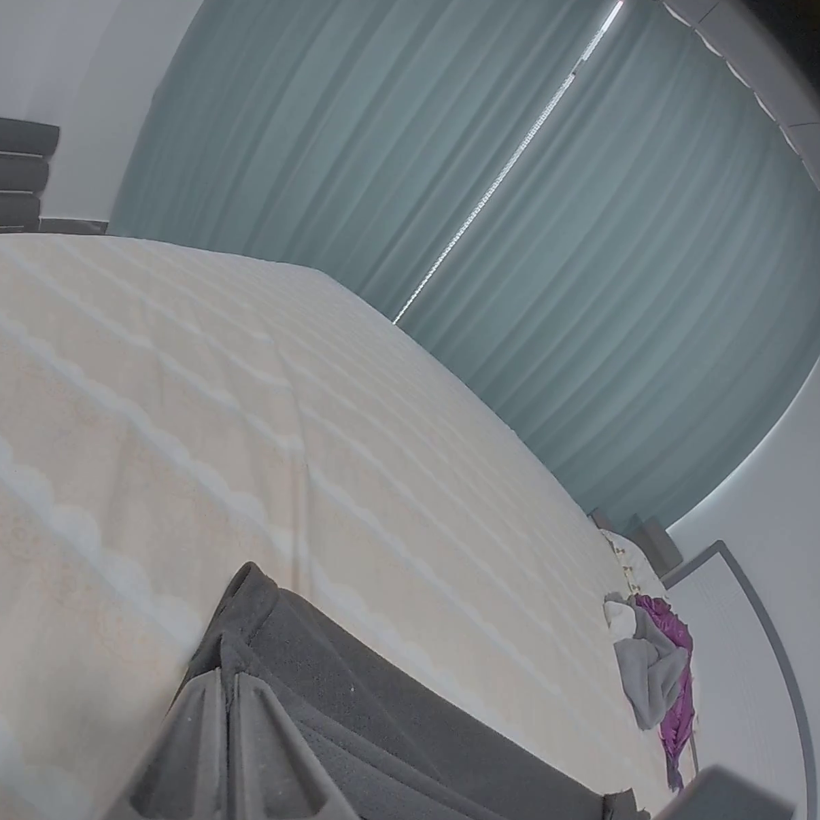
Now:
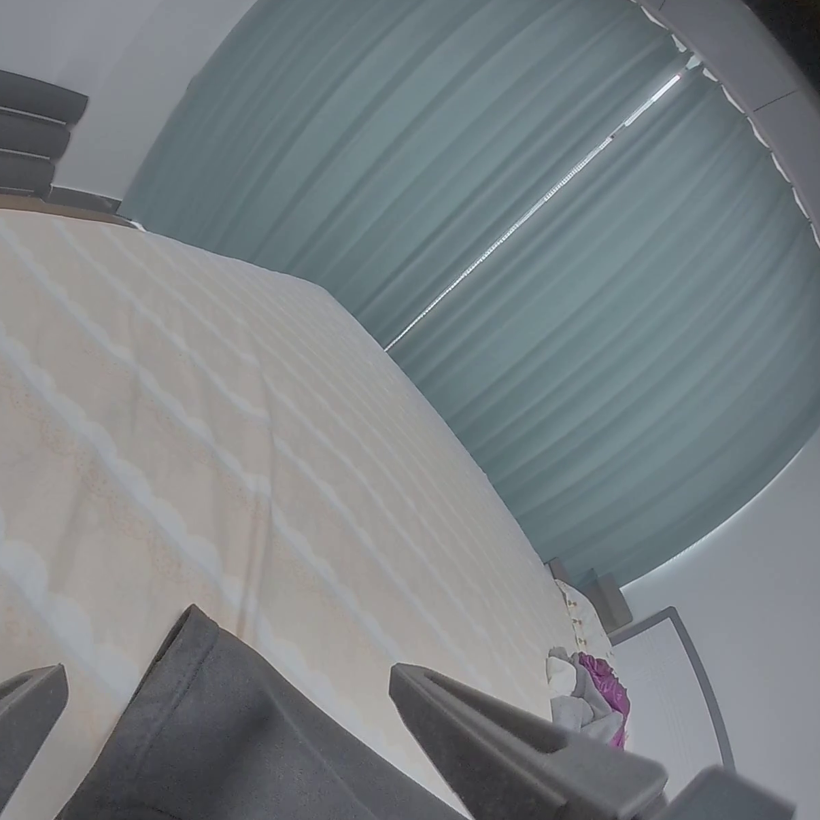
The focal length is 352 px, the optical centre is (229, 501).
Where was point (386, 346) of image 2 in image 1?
[394, 319]
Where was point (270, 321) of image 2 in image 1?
[275, 304]
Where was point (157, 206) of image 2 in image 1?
[142, 221]
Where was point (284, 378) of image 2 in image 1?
[298, 352]
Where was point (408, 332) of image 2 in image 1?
[413, 302]
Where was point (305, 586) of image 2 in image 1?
[353, 534]
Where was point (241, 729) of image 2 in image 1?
[312, 670]
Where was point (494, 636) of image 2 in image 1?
[548, 581]
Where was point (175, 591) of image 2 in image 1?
[225, 543]
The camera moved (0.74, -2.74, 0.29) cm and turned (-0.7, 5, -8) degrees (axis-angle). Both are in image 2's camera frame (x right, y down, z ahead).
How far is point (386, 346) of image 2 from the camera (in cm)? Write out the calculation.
Match in image 1: (394, 319)
Lens distortion: too large to triangulate
Depth ≈ 136.5 cm
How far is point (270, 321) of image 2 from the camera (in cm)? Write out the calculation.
Match in image 1: (275, 304)
Lens distortion: too large to triangulate
Depth ≈ 50.6 cm
